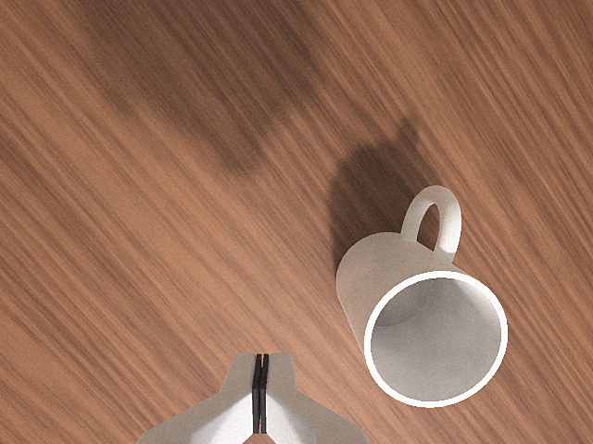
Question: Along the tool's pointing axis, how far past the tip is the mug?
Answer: 0.105 meters.

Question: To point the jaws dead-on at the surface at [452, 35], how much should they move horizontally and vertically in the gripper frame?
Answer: 0.113 meters to the right and 0.154 meters up.

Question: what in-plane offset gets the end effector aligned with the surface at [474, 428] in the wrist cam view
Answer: 0.149 meters to the right and 0.122 meters down.

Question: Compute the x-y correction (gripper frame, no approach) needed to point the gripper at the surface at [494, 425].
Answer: 0.163 meters to the right and 0.119 meters down.

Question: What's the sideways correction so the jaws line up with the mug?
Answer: 0.100 meters to the right.

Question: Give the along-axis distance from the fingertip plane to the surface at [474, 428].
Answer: 0.122 meters.

